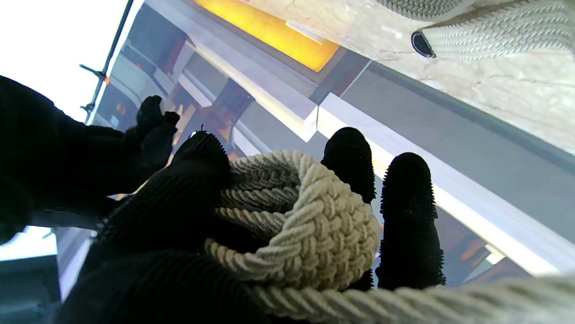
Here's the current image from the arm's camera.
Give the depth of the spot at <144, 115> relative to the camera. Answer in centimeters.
17.2 centimeters

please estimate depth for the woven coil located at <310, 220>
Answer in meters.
0.070 meters

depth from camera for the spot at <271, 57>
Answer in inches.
21.7 inches

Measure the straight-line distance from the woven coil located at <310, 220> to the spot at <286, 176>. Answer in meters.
0.020 meters

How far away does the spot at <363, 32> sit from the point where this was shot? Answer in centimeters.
35.3 centimeters

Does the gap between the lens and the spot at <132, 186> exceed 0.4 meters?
No

